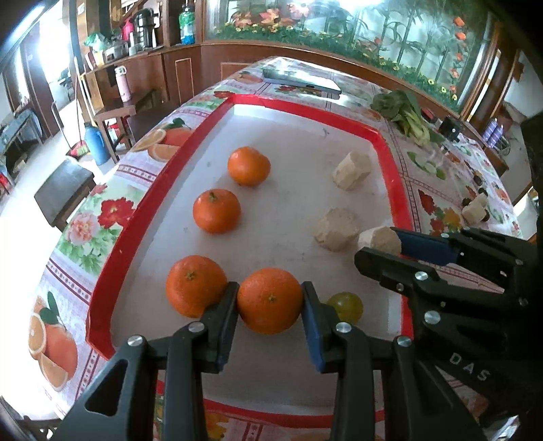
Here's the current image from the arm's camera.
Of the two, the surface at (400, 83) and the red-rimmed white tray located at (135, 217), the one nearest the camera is the red-rimmed white tray located at (135, 217).
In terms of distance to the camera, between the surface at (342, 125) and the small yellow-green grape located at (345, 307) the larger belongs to the surface at (342, 125).
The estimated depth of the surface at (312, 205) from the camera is 0.174 meters.
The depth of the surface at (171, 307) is 0.119 meters.
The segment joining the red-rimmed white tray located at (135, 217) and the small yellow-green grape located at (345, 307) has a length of 0.148 meters.
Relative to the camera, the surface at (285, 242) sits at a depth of 0.153 meters.
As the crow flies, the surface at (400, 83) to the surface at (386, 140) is 1.066 meters.
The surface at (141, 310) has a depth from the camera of 0.114 meters.
